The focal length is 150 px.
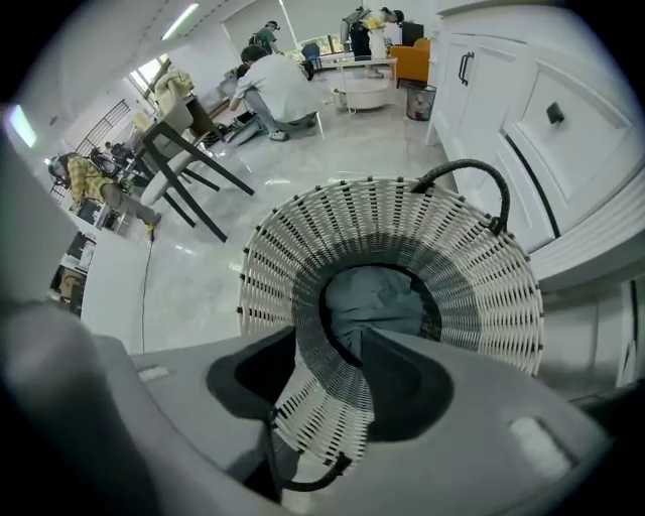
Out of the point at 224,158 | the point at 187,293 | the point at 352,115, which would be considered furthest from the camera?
the point at 224,158

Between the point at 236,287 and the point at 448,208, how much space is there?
0.835 metres

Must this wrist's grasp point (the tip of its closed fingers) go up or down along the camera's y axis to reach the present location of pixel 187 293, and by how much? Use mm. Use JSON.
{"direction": "down", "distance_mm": 203}

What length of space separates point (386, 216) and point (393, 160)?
75.3 cm

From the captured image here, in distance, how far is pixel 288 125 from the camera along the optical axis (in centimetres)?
96.0

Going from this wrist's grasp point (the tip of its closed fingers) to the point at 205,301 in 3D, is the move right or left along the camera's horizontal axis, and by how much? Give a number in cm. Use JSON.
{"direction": "left", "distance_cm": 66.6}

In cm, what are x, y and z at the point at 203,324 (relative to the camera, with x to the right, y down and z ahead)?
(-66.7, 38.7, 64.7)

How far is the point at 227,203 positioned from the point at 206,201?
12.58 inches

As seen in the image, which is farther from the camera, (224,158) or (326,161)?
(224,158)

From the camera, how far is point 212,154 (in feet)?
4.791

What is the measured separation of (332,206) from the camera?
0.813ft

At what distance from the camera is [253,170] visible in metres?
1.021

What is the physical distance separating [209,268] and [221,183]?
771 mm

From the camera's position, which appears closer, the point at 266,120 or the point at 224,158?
the point at 266,120

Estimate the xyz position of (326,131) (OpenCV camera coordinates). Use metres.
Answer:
(0.000, -0.968, 1.022)

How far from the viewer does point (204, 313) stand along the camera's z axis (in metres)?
0.667

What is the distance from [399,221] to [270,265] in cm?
24.2

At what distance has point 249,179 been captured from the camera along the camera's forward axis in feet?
3.228

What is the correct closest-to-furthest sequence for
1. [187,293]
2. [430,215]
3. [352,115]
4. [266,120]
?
1. [430,215]
2. [187,293]
3. [266,120]
4. [352,115]

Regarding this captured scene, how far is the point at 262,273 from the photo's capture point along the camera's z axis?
23.6cm

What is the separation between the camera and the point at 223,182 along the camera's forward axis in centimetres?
107.3

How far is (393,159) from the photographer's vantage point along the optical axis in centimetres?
76.6

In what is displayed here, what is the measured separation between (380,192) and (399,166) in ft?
2.398

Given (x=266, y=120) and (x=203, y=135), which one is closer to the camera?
(x=266, y=120)

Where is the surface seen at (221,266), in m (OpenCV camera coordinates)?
(-0.586, 0.077, 0.749)

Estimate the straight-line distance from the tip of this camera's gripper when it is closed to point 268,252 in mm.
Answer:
177

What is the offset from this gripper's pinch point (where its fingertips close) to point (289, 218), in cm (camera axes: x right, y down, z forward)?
(-5.4, -11.1, 14.1)
